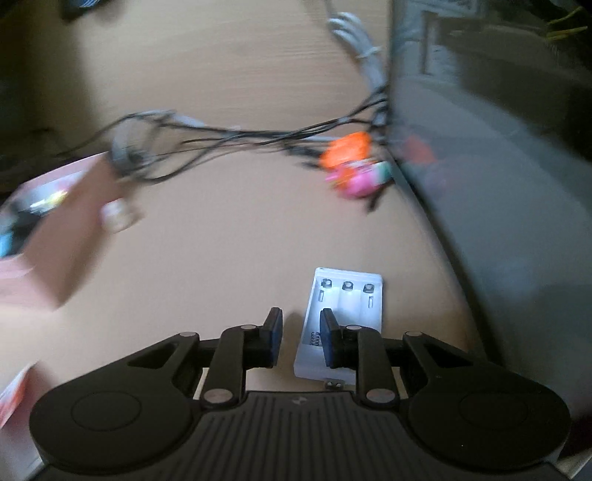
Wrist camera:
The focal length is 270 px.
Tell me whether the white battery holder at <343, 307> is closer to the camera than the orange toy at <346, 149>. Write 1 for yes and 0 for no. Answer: 1
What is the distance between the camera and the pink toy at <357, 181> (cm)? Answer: 25.5 cm.
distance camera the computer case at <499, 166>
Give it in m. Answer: 0.114 m.
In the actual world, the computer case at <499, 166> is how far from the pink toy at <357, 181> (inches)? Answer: 6.0 in.
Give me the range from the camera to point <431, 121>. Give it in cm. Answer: 18.8 cm.
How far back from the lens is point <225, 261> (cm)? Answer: 21.5 cm.
